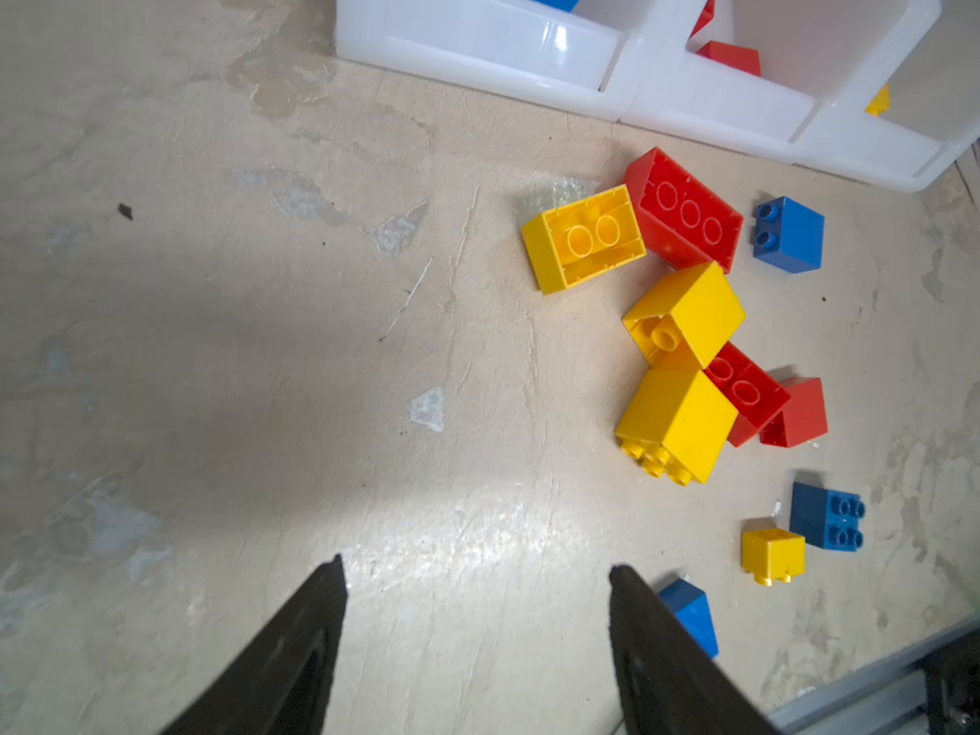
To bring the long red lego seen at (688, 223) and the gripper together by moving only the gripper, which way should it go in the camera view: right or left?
right
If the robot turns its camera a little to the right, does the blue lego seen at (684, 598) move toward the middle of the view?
yes
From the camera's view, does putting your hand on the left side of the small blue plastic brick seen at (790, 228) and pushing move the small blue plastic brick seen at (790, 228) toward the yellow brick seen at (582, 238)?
no
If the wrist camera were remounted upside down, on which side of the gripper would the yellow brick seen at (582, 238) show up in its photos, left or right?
left
